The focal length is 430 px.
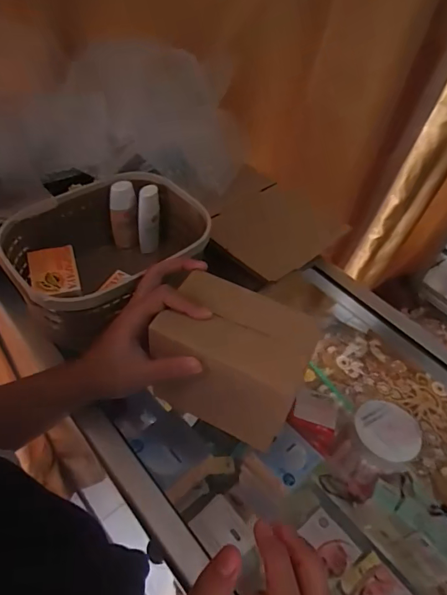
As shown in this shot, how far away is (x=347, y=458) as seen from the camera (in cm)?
58.6

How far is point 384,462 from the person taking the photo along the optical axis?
53.2 centimetres

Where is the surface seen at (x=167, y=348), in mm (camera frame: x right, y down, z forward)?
(-48, 44, 359)

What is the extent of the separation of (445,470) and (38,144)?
156.6 cm

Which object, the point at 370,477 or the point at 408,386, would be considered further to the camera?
the point at 408,386

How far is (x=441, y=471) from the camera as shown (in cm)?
147.8

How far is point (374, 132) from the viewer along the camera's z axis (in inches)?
37.08

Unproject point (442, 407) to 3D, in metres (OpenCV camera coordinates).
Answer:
(0.810, 0.407, 1.619)

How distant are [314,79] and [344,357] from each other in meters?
1.157

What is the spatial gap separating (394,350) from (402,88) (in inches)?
42.44

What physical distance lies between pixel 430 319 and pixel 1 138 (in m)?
1.793

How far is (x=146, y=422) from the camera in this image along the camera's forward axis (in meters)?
0.525

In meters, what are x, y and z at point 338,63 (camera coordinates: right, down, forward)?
(0.207, -0.423, 0.787)

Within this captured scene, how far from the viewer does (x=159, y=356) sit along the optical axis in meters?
0.366

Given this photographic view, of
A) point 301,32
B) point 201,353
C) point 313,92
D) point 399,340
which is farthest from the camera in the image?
point 399,340

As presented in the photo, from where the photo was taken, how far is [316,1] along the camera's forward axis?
65.4 centimetres

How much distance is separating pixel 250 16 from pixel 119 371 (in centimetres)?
56.1

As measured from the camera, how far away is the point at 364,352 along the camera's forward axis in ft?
5.636

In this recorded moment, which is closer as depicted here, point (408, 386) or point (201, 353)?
point (201, 353)

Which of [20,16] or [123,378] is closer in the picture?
[123,378]

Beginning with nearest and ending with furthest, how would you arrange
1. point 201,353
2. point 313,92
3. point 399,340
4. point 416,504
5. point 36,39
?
point 201,353 → point 416,504 → point 36,39 → point 313,92 → point 399,340

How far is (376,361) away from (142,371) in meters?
1.504

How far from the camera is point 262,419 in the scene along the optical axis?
0.401m
